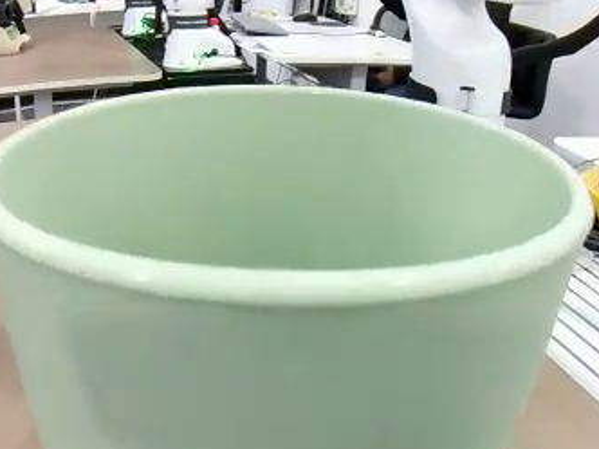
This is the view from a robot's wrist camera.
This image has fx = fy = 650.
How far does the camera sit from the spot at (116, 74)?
~1556mm

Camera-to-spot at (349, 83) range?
~1944mm

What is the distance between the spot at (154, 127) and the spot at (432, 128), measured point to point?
~51mm

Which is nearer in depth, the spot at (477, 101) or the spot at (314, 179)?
the spot at (314, 179)

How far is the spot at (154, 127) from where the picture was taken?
~119mm

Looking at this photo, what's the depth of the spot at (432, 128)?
~117mm

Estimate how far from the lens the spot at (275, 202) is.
~131mm

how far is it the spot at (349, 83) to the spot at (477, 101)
~1302mm

